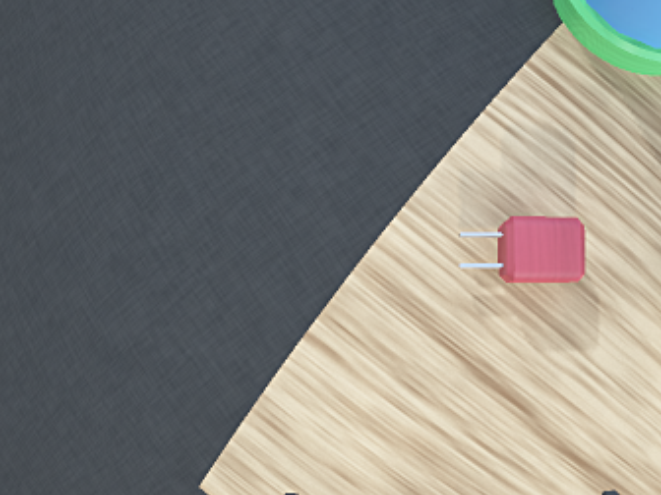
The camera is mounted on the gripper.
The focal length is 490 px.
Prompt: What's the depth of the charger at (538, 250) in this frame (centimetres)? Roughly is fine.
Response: 18 centimetres

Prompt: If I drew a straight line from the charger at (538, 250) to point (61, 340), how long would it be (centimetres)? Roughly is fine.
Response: 24 centimetres

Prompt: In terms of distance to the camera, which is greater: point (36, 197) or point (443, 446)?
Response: Point (36, 197)

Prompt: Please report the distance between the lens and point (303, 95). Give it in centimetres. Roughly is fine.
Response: 23 centimetres

